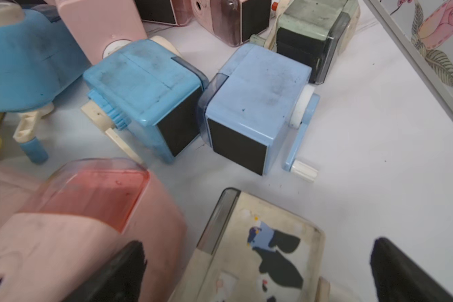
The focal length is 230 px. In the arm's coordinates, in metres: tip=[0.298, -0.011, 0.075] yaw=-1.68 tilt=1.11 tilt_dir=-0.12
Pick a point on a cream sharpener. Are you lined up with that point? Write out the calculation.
Cream sharpener: at (253, 268)
Going straight down, the gripper lands at: (254, 264)
Offset right in the picture ≈ -0.001 m
Offset up in the picture ≈ -0.002 m
Picture right, in the arm's axes = (cos(yaw), sin(yaw)) = (cos(-1.68), sin(-1.68)) = (-0.109, -0.994)
Picture up, in the arm's axes = (-sin(yaw), cos(yaw)) = (0.994, -0.109)
Move = offset right × picture right + offset up × picture up = -0.001 × (-0.109, -0.994) + (-0.002) × (0.994, -0.109) = (-0.002, 0.001) m
New position = tip + move = (0.298, -0.011) + (-0.002, 0.001) = (0.296, -0.010) m
Length of the move = √((-0.002)² + 0.001²) = 0.002 m
Lined up (within 0.02 m)? 0.002 < 0.02, so yes
